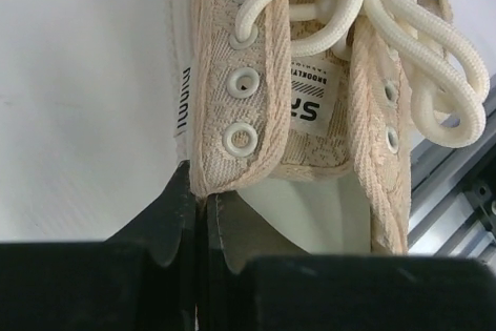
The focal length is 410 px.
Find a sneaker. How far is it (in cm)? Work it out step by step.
Position in the image: (316, 42)
Endpoints: (174, 59), (481, 59)
Size in the image = 481 - 174 = 307 px
True size ≈ 9.1 cm
Distance = focal length × true size / size in the image = 410 × 9.1 / 307 = 12.2 cm
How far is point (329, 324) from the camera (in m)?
0.030
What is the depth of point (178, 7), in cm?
14.1
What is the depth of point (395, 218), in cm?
11.9
